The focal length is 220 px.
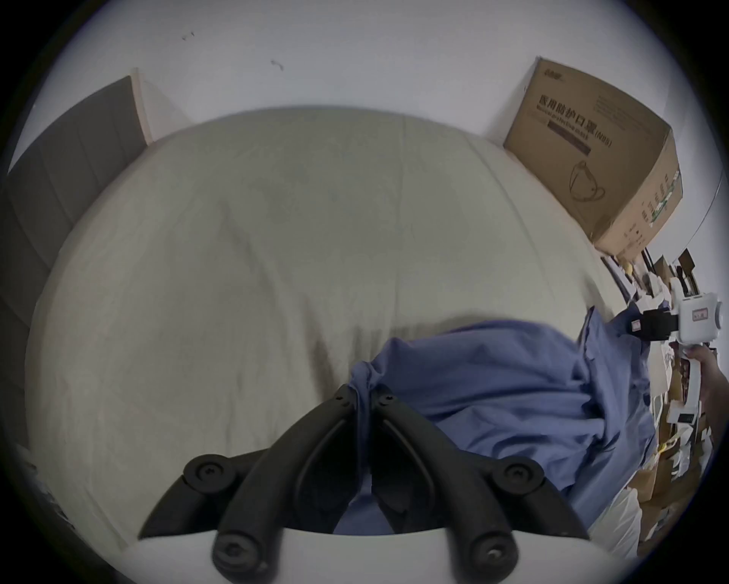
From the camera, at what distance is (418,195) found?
273 mm

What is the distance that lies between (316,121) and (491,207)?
46.0cm

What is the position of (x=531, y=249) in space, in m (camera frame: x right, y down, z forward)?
(0.253, -0.066, 0.261)

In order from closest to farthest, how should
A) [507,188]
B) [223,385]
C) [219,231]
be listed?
[223,385] < [219,231] < [507,188]

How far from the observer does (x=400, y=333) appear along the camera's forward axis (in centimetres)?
16.6

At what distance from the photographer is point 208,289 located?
0.527 ft

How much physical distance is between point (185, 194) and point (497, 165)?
69.9cm

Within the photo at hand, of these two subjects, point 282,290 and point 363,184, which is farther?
point 363,184

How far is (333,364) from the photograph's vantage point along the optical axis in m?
0.147

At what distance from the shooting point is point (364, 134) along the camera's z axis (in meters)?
0.388

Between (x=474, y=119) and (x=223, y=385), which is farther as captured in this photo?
(x=474, y=119)

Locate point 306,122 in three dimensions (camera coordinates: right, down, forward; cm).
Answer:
(-14.6, -42.5, 41.4)

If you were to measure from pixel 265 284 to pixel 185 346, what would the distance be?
8.9 cm

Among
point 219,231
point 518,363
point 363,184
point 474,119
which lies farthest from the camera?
point 474,119

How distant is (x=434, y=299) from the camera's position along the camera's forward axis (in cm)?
18.7

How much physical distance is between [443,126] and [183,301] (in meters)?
0.860

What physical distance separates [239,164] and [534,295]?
0.475 meters

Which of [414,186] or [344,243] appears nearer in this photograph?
[344,243]

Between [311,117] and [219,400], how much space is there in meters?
0.636

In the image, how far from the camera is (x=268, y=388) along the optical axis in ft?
0.429

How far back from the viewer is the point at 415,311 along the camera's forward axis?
0.178 metres

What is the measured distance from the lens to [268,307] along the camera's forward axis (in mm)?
161

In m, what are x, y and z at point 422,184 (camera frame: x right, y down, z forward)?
(0.086, -0.163, 0.293)
